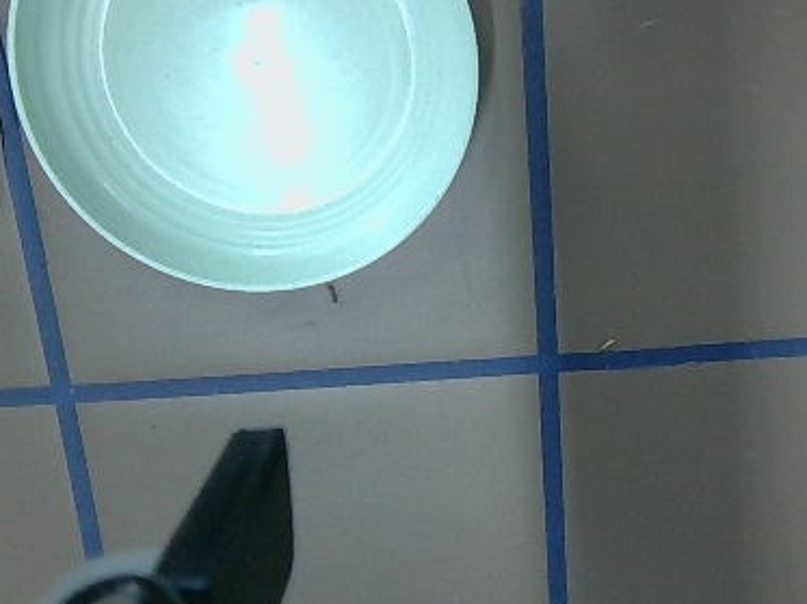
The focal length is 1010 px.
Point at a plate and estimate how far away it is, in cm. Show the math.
Location: (245, 46)
Opposite edges: (9, 57), (477, 57)
Size in the image = 477 - 9 = 468 px
Real size ≈ 19.6 cm
Distance from the camera = focal length * real size / size in the image = 1010 * 19.6 / 468 = 42.3 cm
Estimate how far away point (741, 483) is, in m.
0.521
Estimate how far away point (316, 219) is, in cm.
46.1
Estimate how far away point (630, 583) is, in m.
0.536
